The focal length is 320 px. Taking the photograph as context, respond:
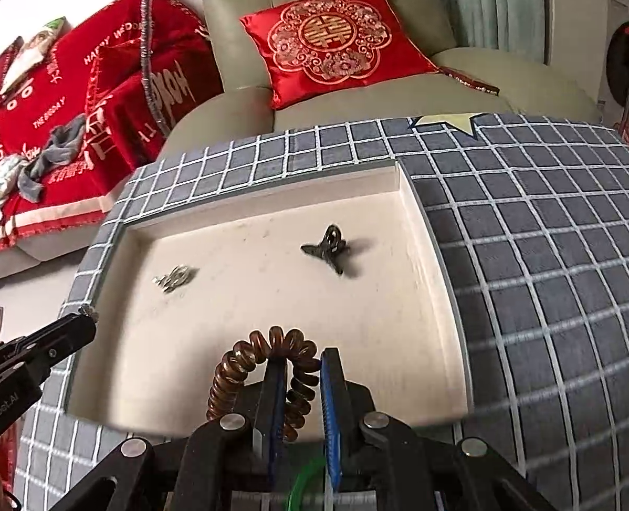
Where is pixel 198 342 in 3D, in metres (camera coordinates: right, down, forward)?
(-0.089, 0.066, 0.231)

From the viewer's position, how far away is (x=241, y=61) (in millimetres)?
853

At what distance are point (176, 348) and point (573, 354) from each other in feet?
0.979

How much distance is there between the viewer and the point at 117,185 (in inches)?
30.99

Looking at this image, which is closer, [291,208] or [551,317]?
[551,317]

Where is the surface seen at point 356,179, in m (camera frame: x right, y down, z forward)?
(0.037, -0.067, 0.280)

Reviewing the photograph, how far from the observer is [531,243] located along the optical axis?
22.5cm

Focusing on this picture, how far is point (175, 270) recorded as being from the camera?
27.4 cm

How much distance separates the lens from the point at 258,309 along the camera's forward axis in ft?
0.784

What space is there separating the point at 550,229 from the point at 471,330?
0.130 metres

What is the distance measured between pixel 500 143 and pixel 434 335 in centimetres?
25.3

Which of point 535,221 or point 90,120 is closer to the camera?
point 535,221

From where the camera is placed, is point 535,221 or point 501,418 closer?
point 501,418

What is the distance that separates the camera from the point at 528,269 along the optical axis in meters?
0.212

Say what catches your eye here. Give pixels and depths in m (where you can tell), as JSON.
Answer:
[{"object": "shallow cream-lined tray", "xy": [420, 214], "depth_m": 0.228}, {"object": "brown coil hair tie", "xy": [252, 361]}, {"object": "green bangle", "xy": [302, 503]}]

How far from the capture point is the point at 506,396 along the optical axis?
162 mm

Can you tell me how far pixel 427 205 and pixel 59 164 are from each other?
1240 mm

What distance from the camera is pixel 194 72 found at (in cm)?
103.4
